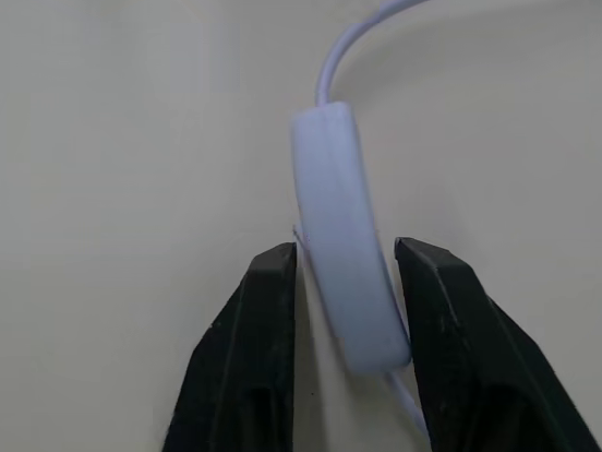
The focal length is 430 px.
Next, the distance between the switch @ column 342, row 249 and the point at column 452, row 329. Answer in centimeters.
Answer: 3 cm
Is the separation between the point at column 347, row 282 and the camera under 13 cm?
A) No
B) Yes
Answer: B
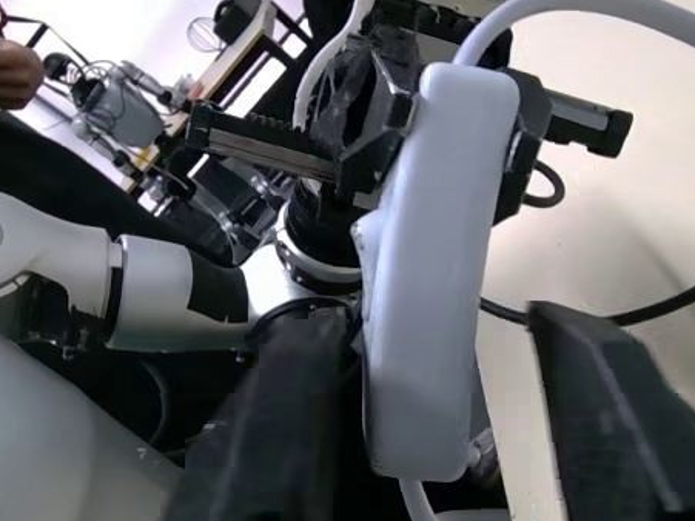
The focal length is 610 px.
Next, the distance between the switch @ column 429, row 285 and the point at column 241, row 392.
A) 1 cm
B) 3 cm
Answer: B
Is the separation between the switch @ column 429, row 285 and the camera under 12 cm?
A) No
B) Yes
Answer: B
